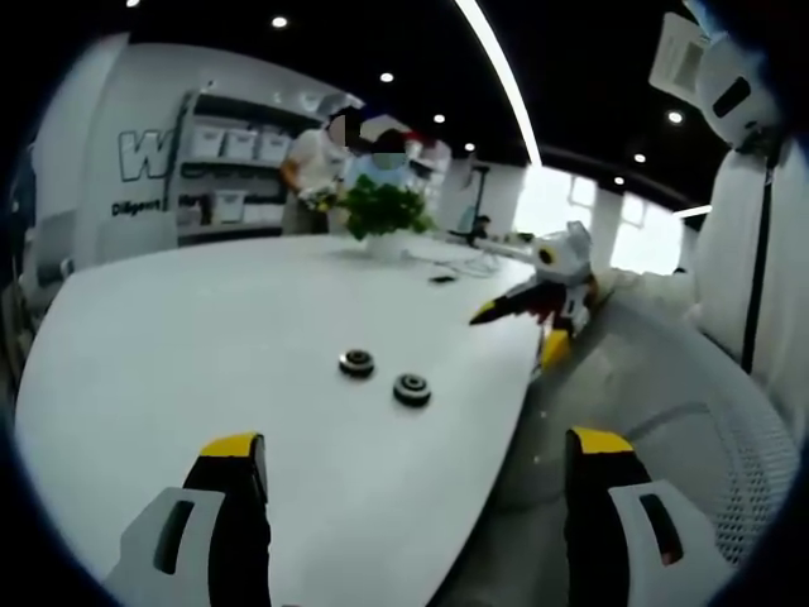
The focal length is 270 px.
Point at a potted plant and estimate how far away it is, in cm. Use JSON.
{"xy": [383, 211], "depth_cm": 88.3}
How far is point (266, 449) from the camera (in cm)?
18.7
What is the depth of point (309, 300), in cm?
51.5
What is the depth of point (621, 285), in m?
0.303
